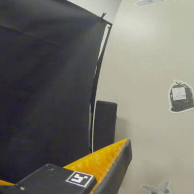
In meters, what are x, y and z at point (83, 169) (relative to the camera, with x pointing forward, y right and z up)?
(0.105, -0.017, -0.063)

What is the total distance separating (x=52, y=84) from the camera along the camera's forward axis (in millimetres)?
638

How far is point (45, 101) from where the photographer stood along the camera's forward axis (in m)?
0.624

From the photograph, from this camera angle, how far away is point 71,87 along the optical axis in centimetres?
61.2

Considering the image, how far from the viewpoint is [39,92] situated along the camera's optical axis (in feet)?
1.996

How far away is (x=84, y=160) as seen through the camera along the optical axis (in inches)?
4.67

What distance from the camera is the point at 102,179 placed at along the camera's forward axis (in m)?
0.092

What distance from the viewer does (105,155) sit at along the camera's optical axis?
0.128 metres

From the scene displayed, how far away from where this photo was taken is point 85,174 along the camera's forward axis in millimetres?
88

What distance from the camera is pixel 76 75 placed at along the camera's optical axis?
61.6cm

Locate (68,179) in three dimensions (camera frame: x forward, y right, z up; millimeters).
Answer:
(83, -26, -59)

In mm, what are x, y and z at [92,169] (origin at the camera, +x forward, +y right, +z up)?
(105, -10, -63)
